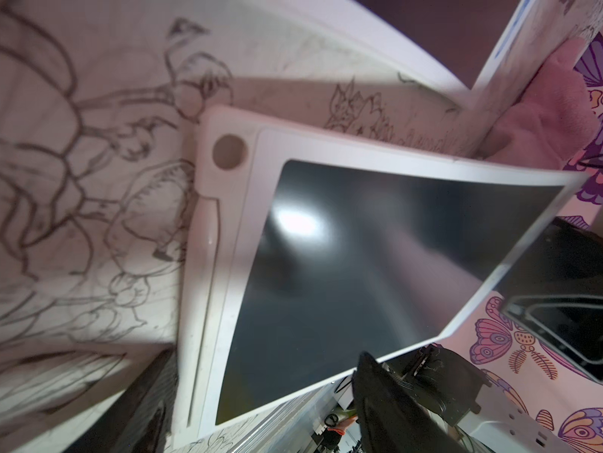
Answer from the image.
1. What about the pink cloth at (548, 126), within 60 cm of the jaw tips?
yes
